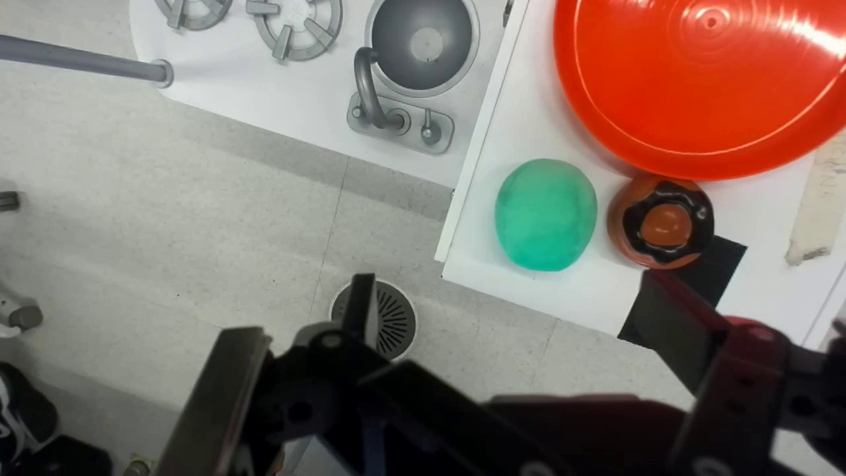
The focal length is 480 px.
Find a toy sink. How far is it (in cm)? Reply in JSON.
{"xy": [423, 47], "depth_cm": 71.4}
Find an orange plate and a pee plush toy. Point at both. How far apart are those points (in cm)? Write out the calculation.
Orange plate: pixel (714, 86), depth ~ 29.3 cm
Pee plush toy: pixel (545, 215), depth ~ 27.8 cm
Difference across the image ~ 13.2 cm
Depth difference = 29.3 - 27.8 = 1.5 cm
Distance = sqrt(difference across the image**2 + depth difference**2) = sqrt(13.2**2 + 1.5**2) = 13.3 cm
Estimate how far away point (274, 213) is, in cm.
124.1
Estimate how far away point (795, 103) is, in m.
0.28
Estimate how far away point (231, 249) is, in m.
1.28
